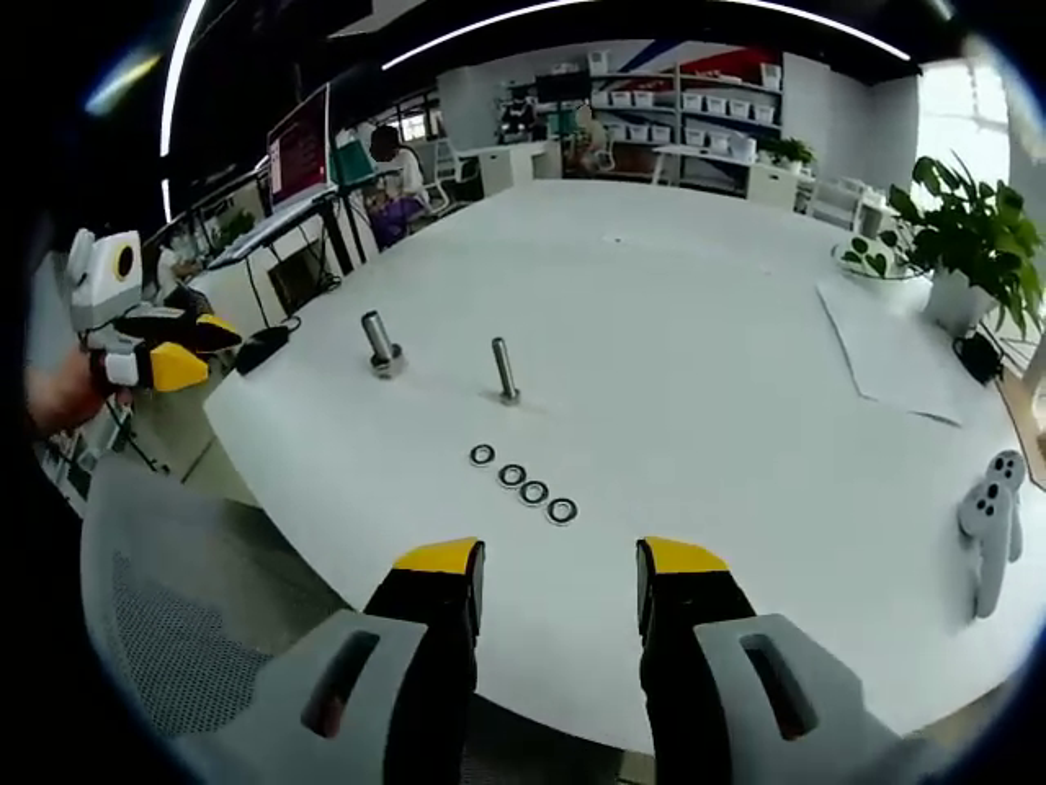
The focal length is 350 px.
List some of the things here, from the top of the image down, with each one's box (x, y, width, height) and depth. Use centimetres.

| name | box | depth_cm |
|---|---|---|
| white storage bin | [628, 124, 22, 18] | 378.5 |
| metal bolt | [492, 337, 28, 69] | 28.3 |

